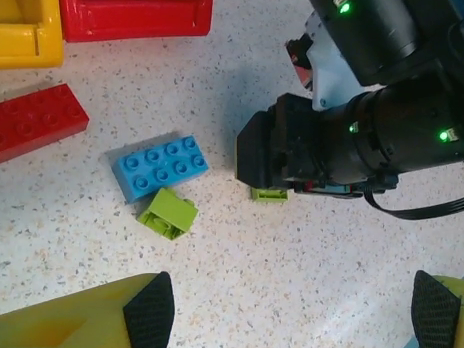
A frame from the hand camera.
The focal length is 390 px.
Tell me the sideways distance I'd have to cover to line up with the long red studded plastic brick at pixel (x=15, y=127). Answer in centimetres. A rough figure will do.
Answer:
Left by 18 cm.
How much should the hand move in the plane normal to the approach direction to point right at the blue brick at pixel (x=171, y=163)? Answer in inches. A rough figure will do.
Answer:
Left by 4 in, down by 3 in.
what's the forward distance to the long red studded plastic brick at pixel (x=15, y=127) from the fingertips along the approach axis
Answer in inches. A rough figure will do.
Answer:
6 in.
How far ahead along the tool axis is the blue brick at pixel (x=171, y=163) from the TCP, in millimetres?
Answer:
191 mm.
